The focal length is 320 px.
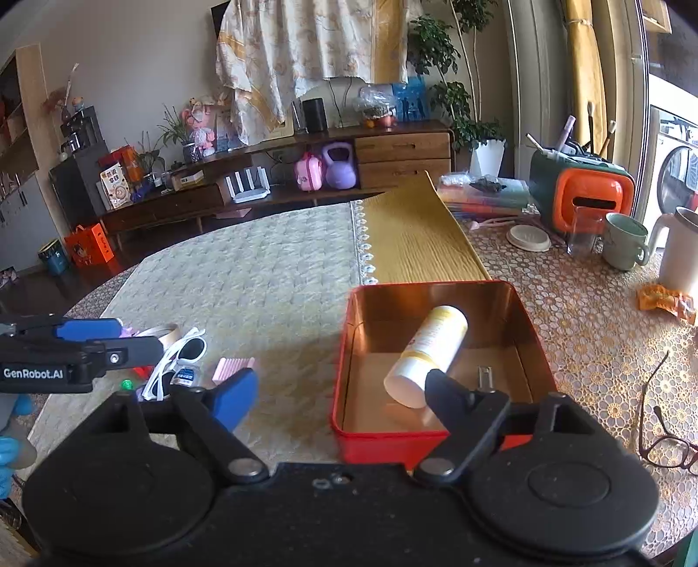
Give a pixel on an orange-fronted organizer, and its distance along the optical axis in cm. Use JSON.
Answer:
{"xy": [589, 196], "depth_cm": 42.4}

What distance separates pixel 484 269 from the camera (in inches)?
17.60

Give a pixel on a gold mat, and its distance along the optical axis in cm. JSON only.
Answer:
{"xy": [415, 236], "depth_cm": 56.1}

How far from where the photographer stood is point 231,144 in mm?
1885

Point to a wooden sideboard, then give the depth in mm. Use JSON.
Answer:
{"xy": [393, 153], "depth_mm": 1570}

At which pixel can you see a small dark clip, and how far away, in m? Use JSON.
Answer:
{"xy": [485, 377], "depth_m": 0.286}

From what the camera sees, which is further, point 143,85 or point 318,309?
point 143,85

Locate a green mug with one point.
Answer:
(622,240)

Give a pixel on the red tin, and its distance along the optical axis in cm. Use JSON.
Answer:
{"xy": [519, 314], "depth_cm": 30.3}

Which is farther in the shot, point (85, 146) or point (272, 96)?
point (85, 146)

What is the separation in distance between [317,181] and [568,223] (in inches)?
58.62

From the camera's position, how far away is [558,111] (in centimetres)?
117.0

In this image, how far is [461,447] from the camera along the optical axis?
0.197 feet

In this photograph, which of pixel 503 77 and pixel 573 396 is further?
pixel 503 77

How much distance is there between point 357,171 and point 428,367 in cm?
159.4

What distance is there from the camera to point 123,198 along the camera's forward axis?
198.9cm

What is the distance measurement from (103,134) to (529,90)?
9.888 feet

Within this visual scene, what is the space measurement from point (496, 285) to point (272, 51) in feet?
6.182

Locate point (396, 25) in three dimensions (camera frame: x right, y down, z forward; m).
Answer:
(0.292, -1.489, 1.297)

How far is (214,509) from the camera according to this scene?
42 mm

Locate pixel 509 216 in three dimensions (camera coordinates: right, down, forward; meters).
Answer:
(0.323, -0.157, 0.560)

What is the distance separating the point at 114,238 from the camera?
2107mm

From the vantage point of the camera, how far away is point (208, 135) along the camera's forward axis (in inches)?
72.61
